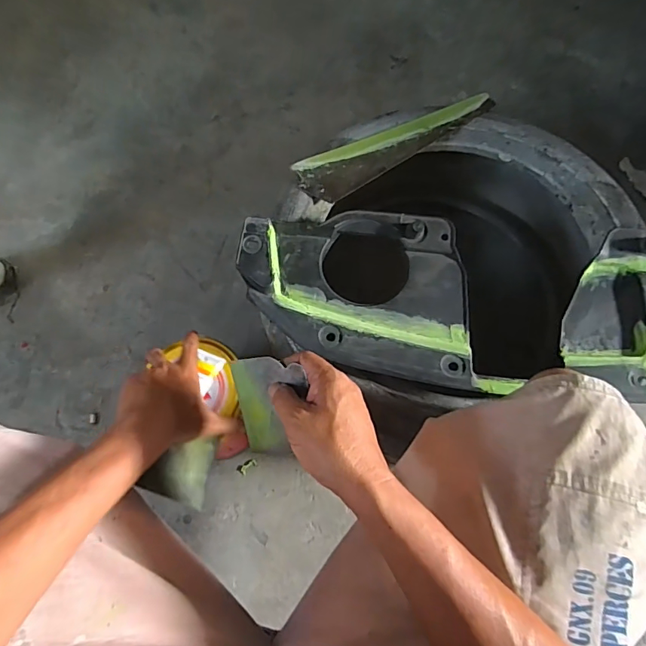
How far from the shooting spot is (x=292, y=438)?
0.389 m

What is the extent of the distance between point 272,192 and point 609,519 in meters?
0.735

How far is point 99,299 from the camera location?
2.660 ft

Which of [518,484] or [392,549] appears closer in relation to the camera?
[392,549]

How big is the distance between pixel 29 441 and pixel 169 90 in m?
0.841

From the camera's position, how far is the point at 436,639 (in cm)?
35.4

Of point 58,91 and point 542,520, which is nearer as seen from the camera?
point 542,520

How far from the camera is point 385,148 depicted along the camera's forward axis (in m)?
0.684

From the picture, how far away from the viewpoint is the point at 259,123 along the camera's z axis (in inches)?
38.07

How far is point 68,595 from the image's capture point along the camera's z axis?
40.0 centimetres

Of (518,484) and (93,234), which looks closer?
(518,484)

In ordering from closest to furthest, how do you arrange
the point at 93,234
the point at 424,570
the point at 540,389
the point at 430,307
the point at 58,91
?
the point at 424,570
the point at 540,389
the point at 430,307
the point at 93,234
the point at 58,91

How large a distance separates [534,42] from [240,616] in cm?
142.8

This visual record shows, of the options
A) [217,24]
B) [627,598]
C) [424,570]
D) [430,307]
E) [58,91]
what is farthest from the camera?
[217,24]

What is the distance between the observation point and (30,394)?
0.771 metres

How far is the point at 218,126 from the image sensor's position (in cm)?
95.6

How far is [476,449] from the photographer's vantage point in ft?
1.446

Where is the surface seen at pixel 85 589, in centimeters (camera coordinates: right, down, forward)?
(-21.1, 23.3, 40.6)

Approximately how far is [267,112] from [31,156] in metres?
0.527

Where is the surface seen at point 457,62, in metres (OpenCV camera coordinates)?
(0.323, -0.634, 1.059)

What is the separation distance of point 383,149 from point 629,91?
783mm

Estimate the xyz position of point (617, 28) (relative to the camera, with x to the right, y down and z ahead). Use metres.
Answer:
(0.703, -0.708, 1.060)

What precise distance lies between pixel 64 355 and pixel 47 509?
492 mm
